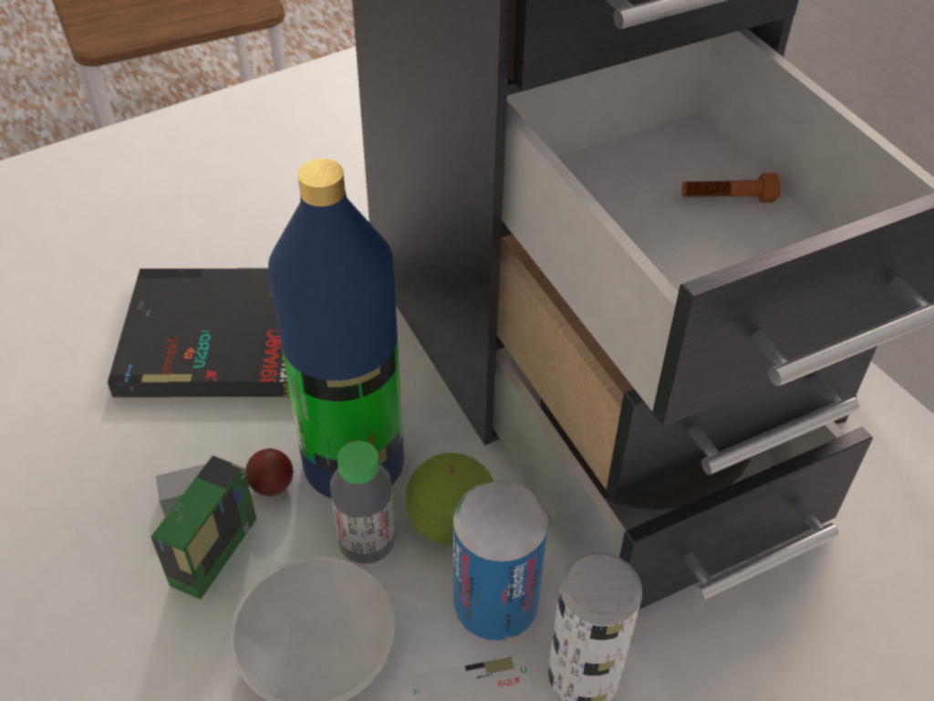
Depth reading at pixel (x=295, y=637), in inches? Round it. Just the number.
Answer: 32
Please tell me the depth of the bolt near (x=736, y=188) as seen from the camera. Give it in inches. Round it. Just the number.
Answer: 30
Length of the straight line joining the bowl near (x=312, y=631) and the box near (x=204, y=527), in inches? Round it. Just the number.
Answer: 4
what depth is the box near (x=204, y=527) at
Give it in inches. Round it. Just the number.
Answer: 31
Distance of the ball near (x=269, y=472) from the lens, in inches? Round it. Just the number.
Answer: 34
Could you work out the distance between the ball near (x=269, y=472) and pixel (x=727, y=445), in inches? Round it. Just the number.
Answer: 14
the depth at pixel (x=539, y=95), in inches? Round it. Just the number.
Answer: 30
